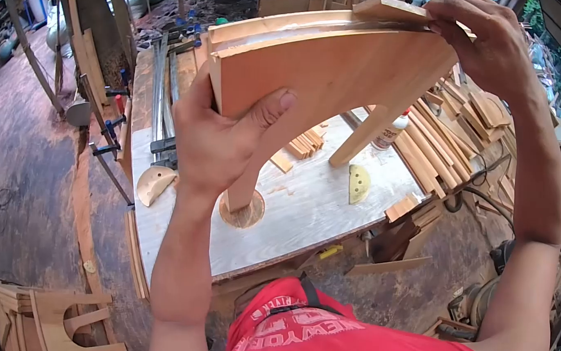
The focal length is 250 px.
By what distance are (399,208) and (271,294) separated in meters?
0.432

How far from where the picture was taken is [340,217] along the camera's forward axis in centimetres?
65.5

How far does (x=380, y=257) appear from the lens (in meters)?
1.350

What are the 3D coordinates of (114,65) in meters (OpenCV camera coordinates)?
(-1.450, -0.936, 1.684)

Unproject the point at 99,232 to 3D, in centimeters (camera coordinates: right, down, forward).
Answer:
(-124.1, 38.1, 136.6)

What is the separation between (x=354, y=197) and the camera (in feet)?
2.180

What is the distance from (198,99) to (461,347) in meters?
0.328

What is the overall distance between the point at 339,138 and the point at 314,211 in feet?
0.854

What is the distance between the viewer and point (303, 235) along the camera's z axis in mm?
619

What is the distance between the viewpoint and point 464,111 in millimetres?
827

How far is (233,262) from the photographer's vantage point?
563 millimetres

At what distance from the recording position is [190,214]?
0.737 ft

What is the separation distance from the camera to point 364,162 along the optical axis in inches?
29.21

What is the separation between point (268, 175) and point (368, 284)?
111.8 cm

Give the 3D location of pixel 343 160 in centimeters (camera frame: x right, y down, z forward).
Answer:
(17.0, -4.1, 67.3)

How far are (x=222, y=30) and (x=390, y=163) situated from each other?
727 mm

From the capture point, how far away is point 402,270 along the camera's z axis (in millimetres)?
1405

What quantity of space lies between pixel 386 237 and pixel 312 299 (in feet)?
2.700
